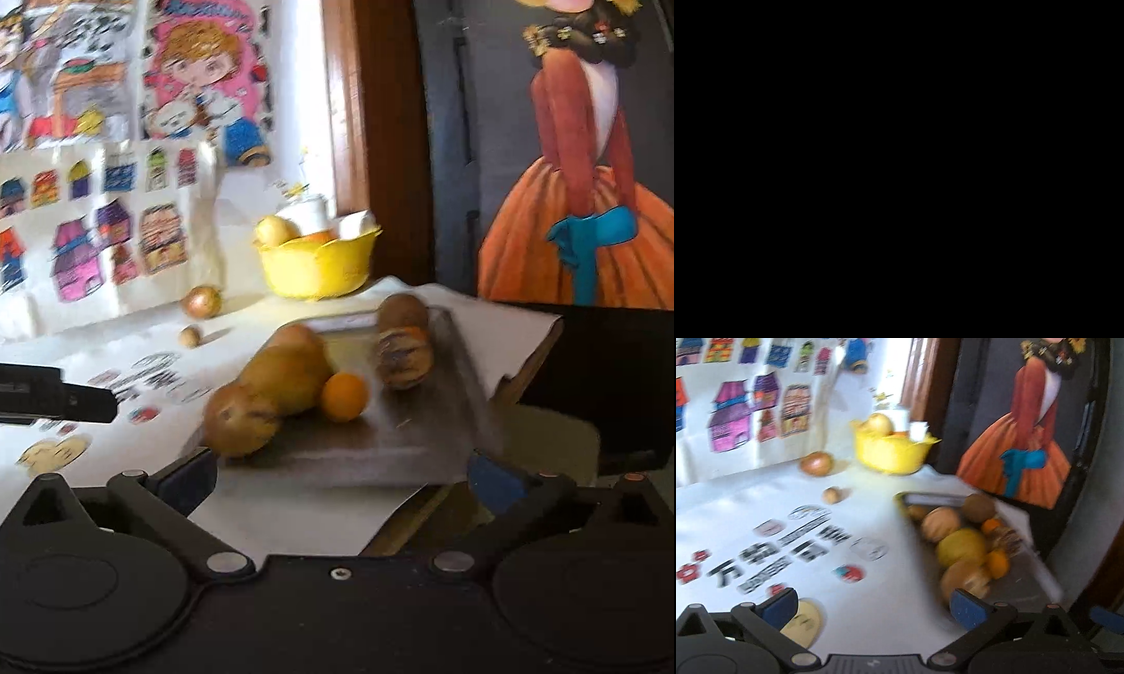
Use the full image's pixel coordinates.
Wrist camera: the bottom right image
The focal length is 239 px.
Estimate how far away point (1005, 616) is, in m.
0.08
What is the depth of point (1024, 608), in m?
0.23
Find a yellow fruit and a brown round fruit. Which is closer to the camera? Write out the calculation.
Yellow fruit: pixel (961, 547), depth ≈ 24.9 cm
Brown round fruit: pixel (817, 463), depth ≈ 43.9 cm
Depths: 24.9 < 43.9
Closer to the camera: yellow fruit
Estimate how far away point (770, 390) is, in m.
0.32
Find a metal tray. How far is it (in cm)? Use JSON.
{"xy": [1023, 585], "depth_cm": 26.3}
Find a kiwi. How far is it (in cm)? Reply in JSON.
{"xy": [979, 507], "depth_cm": 37.0}
